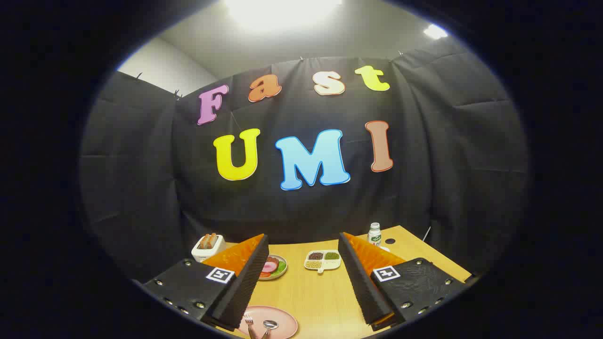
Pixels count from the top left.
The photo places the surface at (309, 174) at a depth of 0.835 m.
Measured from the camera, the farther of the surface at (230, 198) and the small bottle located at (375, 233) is the surface at (230, 198).
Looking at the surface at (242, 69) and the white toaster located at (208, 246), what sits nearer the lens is the white toaster located at (208, 246).
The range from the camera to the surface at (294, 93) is 0.862 m.
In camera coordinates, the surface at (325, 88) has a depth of 0.881 m.
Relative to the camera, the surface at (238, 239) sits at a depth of 0.858 m.
